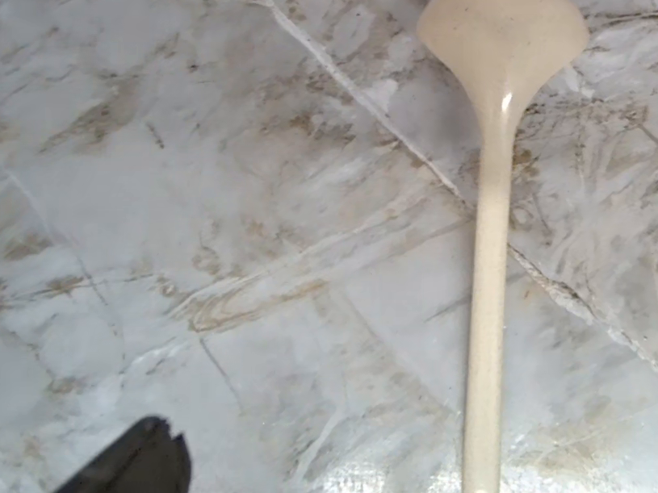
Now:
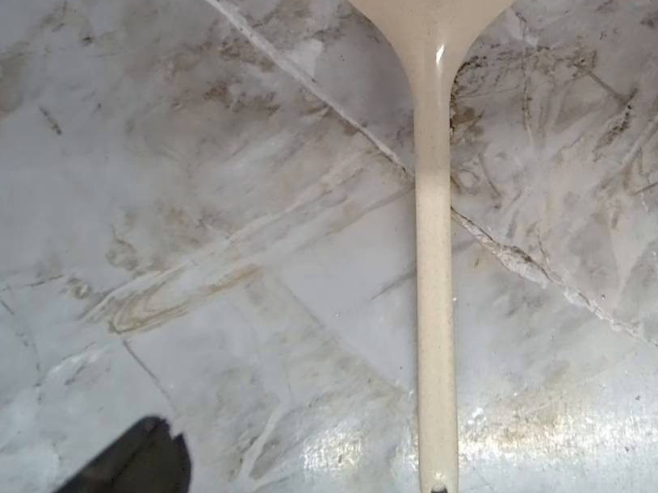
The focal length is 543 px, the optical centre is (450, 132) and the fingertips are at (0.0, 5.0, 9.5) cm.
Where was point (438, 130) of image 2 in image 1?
[502, 166]
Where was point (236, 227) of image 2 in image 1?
[308, 243]
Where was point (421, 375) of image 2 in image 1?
[469, 396]
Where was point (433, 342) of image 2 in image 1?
[482, 364]
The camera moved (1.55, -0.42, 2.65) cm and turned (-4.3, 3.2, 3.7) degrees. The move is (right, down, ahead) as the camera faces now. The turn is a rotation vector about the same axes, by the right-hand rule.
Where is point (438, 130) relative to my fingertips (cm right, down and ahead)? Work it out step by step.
Match in image 1: (502, 166)
Lens distortion: small
Without the rotation = (502, 166) rotated by (4.3, -3.2, -3.7) degrees = (472, 123)
Disparity in x = 472 − 438 = 34 px
Pixels from centre = 472 − 450 = 22 px
Depth = (focal length × move right − pixels from centre × move ahead) / disparity = (543 × 1.55 − 22 × 2.65) / 34 = (841.65 − 58.3) / 34 = 783.35 / 34 = 23.0 cm
Right of the camera = (x − centre x) × depth / focal length = (438 − 450) × 23.0 / 543 = -0.5 cm
Down from the camera = (y − centre y) × depth / focal length = (130 − 132) × 23.0 / 543 = -0.1 cm
Offset = (right, down, depth) − fingertips = (-0.5, -0.1, 23.0) − (0.0, 5.0, 9.5) = (-0.5, -5.1, 13.5) cm
Between the fingers? no
